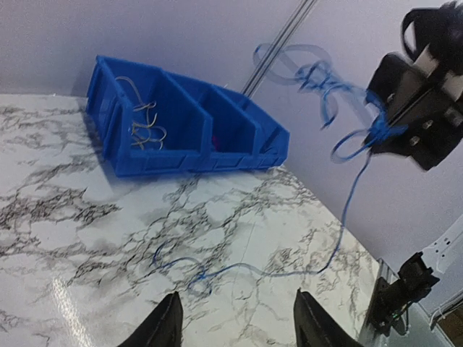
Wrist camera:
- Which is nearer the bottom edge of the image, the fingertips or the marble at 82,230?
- the fingertips
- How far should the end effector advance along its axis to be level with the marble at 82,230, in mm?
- 133 millimeters
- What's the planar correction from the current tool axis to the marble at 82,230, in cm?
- 18.1 centimeters left; 7.1 centimeters down
